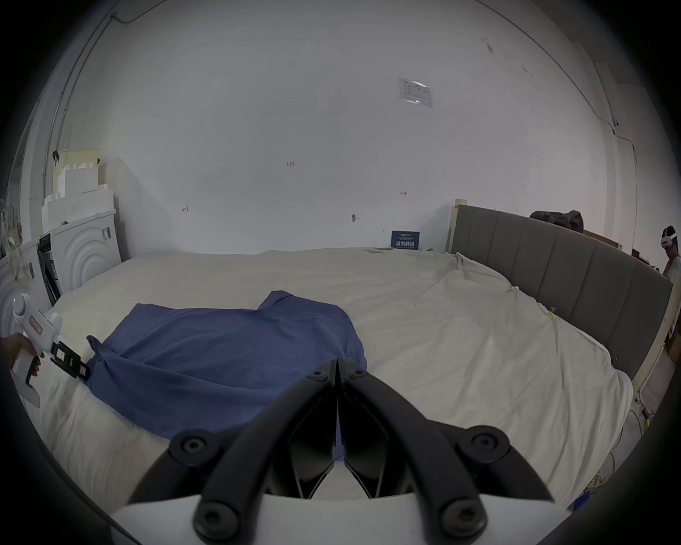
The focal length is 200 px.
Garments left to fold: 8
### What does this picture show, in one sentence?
It shows a blue cloth lying on a bed with a pale sheet and a grey headboard, seen from behind a black gripper.

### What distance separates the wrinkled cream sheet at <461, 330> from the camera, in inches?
17.1 inches

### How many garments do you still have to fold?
I have 8 garments left to fold.

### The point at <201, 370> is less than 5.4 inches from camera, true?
no

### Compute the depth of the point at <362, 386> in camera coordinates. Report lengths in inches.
3.0 inches

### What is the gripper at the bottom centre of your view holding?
Nothing that I can see.

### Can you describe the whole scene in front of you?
I'm looking across a bed covered with a wrinkled, pale sheet, with a blue piece of fabric spread out on it. A grey padded headboard stands on the right, and a plain white wall is behind the bed. At the left edge, a hand holds a white and black gripper device near the blue fabric, and part of a person is visible at the far right.

